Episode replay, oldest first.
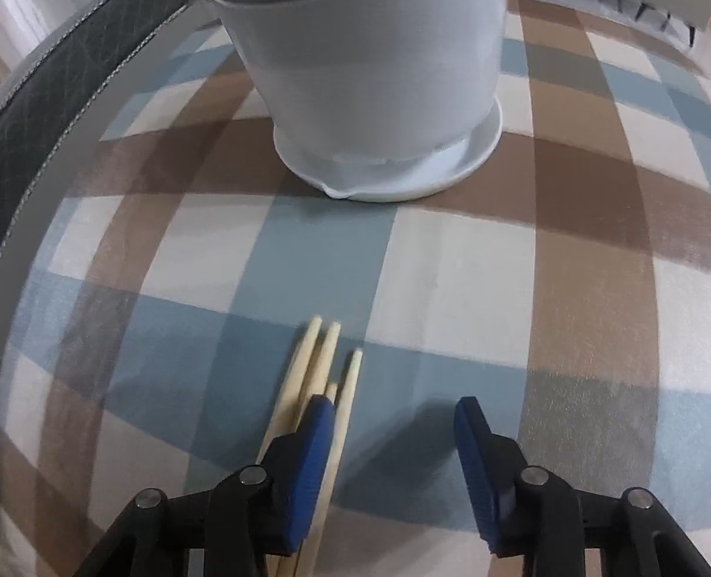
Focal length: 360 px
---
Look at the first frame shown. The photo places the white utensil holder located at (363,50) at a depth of 8.8cm.
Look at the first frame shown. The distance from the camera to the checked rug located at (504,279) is 13.7cm.
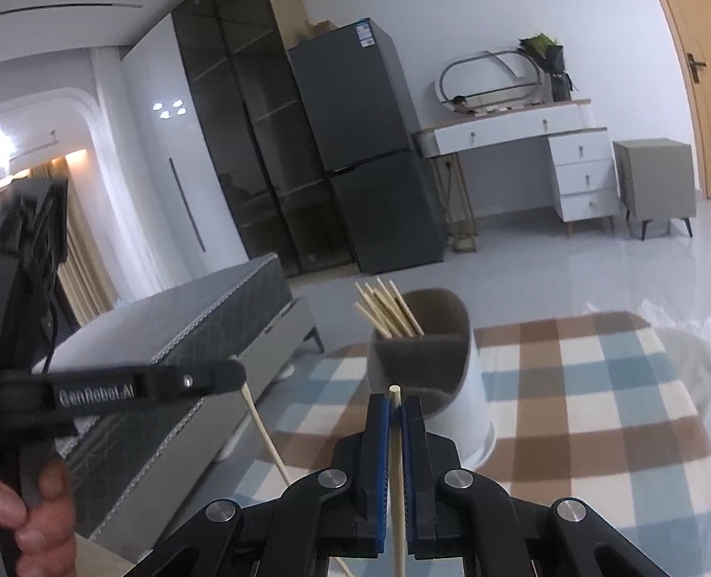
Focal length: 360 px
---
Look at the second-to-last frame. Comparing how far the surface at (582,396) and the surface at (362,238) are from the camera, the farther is the surface at (362,238).
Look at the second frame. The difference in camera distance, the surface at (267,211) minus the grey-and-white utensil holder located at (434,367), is 191.4cm.
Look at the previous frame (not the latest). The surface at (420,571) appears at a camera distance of 9.8cm.
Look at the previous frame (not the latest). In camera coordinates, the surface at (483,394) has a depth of 12.1cm.
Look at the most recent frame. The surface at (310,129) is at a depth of 185.7cm.
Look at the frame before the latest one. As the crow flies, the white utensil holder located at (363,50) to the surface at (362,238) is 8.2cm.
